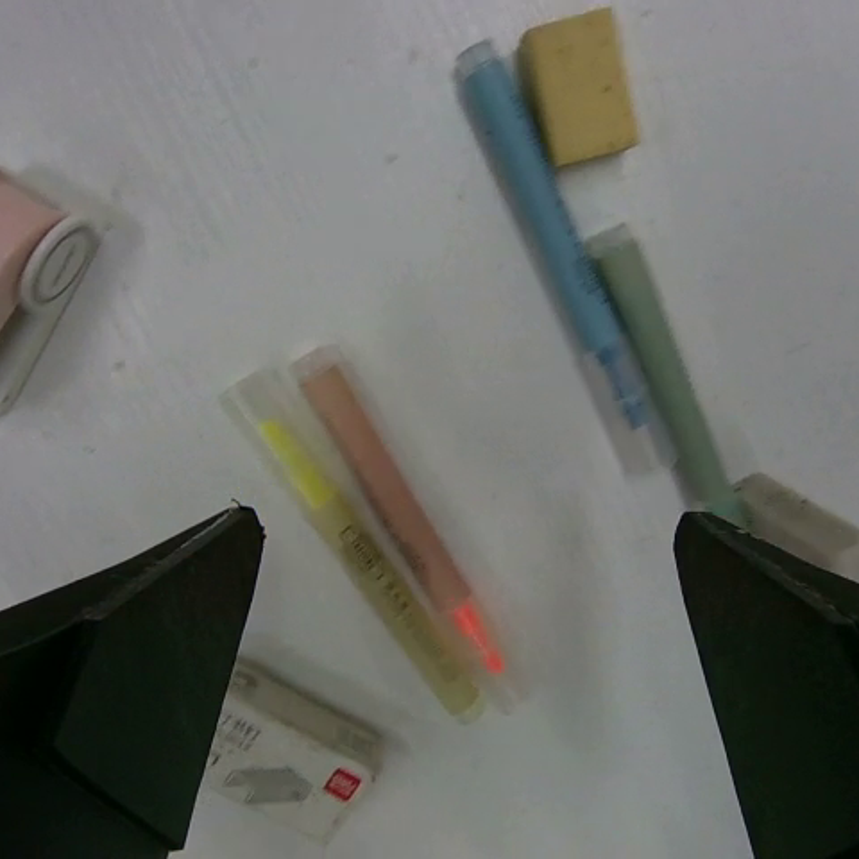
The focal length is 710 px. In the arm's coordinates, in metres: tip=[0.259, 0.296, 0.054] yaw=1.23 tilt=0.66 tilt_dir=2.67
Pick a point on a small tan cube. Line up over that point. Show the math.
Small tan cube: pixel (569, 54)
Going straight down, the gripper lands at: (447, 467)
Offset right in the picture ≈ 0.030 m
Offset up in the picture ≈ 0.104 m
Picture right, in the arm's axes = (cos(yaw), sin(yaw)) = (cos(1.23), sin(1.23)) = (0.334, 0.942)
Picture up, in the arm's axes = (-sin(yaw), cos(yaw)) = (-0.942, 0.334)
Move = offset right * picture right + offset up * picture up = 0.030 * (0.334, 0.942) + 0.104 * (-0.942, 0.334) = (-0.088, 0.063) m
Goal = tip + move = (0.259, 0.296) + (-0.088, 0.063) = (0.171, 0.359) m
Distance to move = sqrt((-0.088)^2 + 0.063^2) = 0.108 m
Lined up before the move (within 0.02 m)? 0.108 >= 0.02, so no
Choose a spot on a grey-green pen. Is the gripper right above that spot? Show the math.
Grey-green pen: pixel (614, 249)
Going straight down, the gripper lands at: (447, 467)
Offset right in the picture ≈ 0.045 m
Offset up in the picture ≈ 0.059 m
Picture right, in the arm's axes = (cos(yaw), sin(yaw)) = (cos(1.23), sin(1.23)) = (0.334, 0.942)
Picture up, in the arm's axes = (-sin(yaw), cos(yaw)) = (-0.942, 0.334)
Move = offset right * picture right + offset up * picture up = 0.045 * (0.334, 0.942) + 0.059 * (-0.942, 0.334) = (-0.041, 0.062) m
Goal = tip + move = (0.259, 0.296) + (-0.041, 0.062) = (0.218, 0.358) m
Distance to move = sqrt((-0.041)^2 + 0.062^2) = 0.074 m
Lined up (within 0.02 m)? 0.074 >= 0.02, so no
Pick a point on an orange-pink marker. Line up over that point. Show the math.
Orange-pink marker: pixel (328, 389)
Going straight down, the gripper lands at: (447, 467)
Offset right in the picture ≈ -0.031 m
Offset up in the picture ≈ 0.024 m
Picture right, in the arm's axes = (cos(yaw), sin(yaw)) = (cos(1.23), sin(1.23)) = (0.334, 0.942)
Picture up, in the arm's axes = (-sin(yaw), cos(yaw)) = (-0.942, 0.334)
Move = offset right * picture right + offset up * picture up = -0.031 * (0.334, 0.942) + 0.024 * (-0.942, 0.334) = (-0.033, -0.021) m
Goal = tip + move = (0.259, 0.296) + (-0.033, -0.021) = (0.226, 0.275) m
Distance to move = sqrt((-0.033)^2 + (-0.021)^2) = 0.039 m
Lined up before the move (within 0.02 m)? 0.039 >= 0.02, so no
